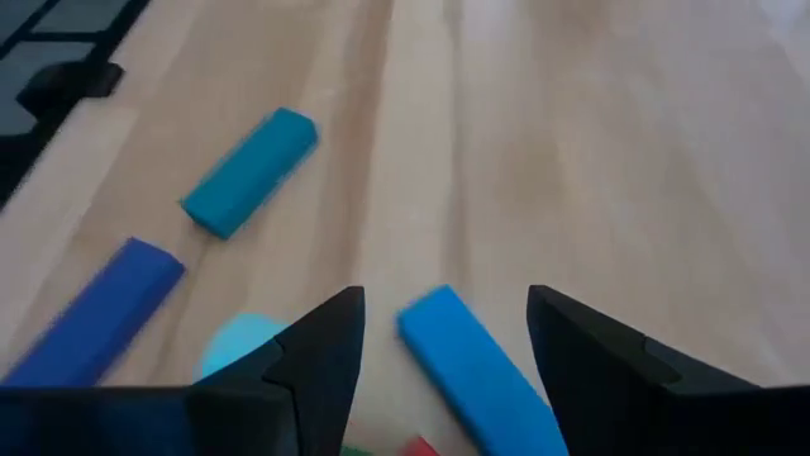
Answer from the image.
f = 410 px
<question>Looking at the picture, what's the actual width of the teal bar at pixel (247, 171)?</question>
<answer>1.1 in</answer>
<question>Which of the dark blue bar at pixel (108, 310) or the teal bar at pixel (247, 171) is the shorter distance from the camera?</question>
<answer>The dark blue bar</answer>
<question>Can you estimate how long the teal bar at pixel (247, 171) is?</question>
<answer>2.9 in</answer>
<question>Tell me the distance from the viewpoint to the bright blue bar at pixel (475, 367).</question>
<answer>5.5 in</answer>
